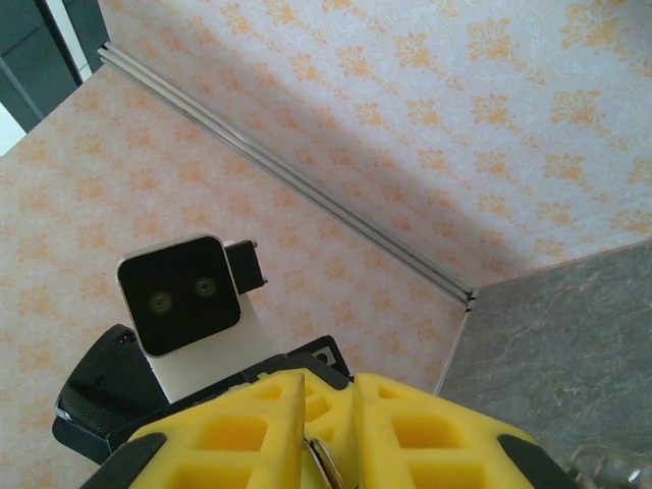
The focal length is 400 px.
Query: depth of the spot at pixel (504, 139)
(in cm)
Result: Roughly 53.1 cm from the viewpoint.
Query: Work out how far the spot at pixel (170, 302) is from the spot at pixel (507, 299). (in cm)
Result: Approximately 71.2 cm.
Query: Depth reading at the spot at pixel (227, 79), in cm?
Result: Estimated at 73.1 cm.
Query: Can you tell me which is farther away, the spot at pixel (413, 141) or the spot at pixel (170, 302)?
Result: The spot at pixel (413, 141).
Query: Report the depth value at the spot at pixel (600, 120). (in cm)
Result: Somewhere near 44.4 cm.
Query: Tell which is farther away: the spot at pixel (436, 310) or the spot at pixel (507, 299).
Result: That's the spot at pixel (436, 310).
Query: Tell me how far it is between the spot at pixel (436, 310) and the spot at pixel (600, 120). (in cm)
Result: That's roughly 55.6 cm.
